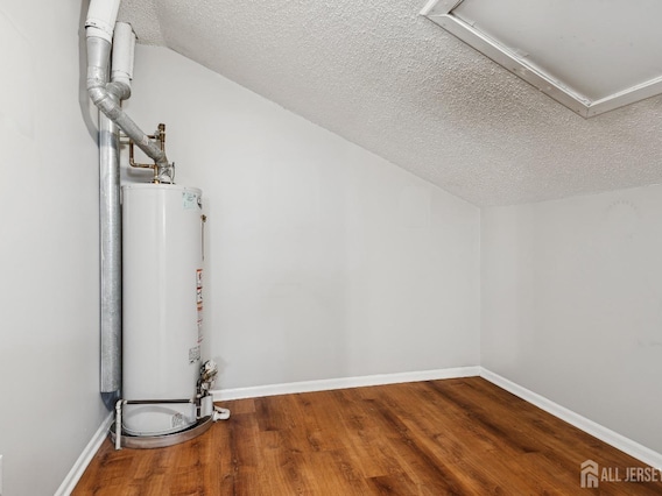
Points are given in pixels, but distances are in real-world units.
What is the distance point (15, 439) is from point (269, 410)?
1353 millimetres

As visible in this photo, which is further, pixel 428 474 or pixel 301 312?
pixel 301 312

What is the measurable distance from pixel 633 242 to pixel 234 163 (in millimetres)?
2210

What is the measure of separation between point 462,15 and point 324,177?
146 cm

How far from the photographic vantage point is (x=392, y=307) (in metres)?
2.81

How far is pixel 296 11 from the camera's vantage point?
1644 millimetres

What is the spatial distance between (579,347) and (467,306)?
92 cm

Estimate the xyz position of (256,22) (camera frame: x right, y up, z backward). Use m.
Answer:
(-0.35, 1.06, -1.82)

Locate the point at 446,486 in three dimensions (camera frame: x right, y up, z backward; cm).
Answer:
(48, -99, -160)

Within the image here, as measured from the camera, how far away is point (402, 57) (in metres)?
1.64

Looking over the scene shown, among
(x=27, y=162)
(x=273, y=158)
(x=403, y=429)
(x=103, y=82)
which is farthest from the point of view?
(x=273, y=158)

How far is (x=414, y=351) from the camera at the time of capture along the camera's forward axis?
9.36 feet

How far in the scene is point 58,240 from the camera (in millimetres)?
1492

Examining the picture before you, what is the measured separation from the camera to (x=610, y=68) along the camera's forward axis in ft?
4.19

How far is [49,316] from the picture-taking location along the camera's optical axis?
1399 mm

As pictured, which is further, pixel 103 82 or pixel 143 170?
pixel 143 170

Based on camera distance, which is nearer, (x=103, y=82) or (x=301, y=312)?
(x=103, y=82)

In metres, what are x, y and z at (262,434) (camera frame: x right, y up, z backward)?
(-0.36, -0.98, -2.04)

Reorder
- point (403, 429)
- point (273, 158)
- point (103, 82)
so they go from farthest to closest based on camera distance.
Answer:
point (273, 158) → point (403, 429) → point (103, 82)

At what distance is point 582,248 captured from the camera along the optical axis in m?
2.09

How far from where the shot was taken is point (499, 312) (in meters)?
2.76

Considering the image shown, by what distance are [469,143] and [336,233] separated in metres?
1.03

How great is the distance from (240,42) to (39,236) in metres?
1.35
